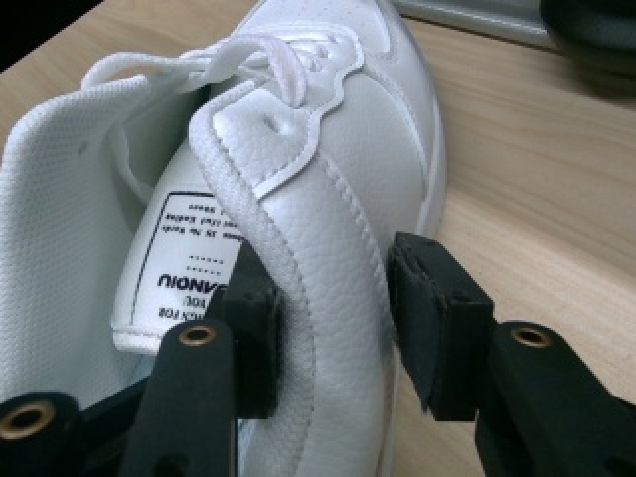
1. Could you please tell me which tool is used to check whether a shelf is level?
A spirit level.
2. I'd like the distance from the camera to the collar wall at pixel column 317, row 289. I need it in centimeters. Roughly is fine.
8 cm
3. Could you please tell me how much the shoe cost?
I'm sorry, but the photo doesn't let me tell its price.
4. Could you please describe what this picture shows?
A black two-jawed gripper is positioned around the side of a white lace-up shoe that rests on a light wood-grain surface.
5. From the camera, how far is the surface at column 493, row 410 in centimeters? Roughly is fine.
7 cm
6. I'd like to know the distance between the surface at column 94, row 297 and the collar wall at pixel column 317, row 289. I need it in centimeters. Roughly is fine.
7 cm
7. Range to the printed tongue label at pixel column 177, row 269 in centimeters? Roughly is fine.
11 cm
